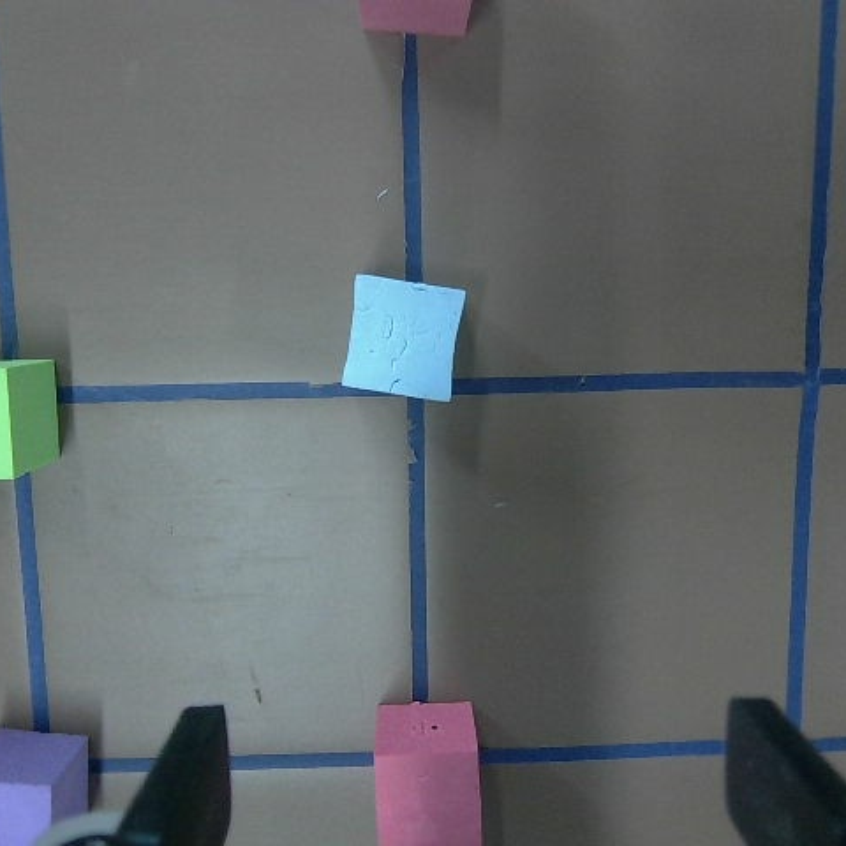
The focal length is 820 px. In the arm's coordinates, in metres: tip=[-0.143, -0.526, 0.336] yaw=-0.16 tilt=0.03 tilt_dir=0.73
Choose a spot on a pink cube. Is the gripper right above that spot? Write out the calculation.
Pink cube: at (429, 792)
Spot straight below the gripper: (421, 471)
Gap right in the image ≈ 0.000 m
Gap up in the image ≈ -0.178 m
Image right, in the arm's axes = (cos(yaw), sin(yaw)) = (cos(-0.16), sin(-0.16)) = (0.987, -0.159)
Image up, in the arm's axes = (-sin(yaw), cos(yaw)) = (0.159, 0.987)
Move = gap right × image right + gap up × image up = 0.000 × (0.987, -0.159) + (-0.178) × (0.159, 0.987) = (-0.028, -0.176) m
Target = tip + move = (-0.143, -0.526) + (-0.028, -0.176) = (-0.171, -0.702) m
Length of the move = √((-0.028)² + (-0.176)²) = 0.178 m
Lined up (within 0.02 m)? 0.178 ≥ 0.02, so no
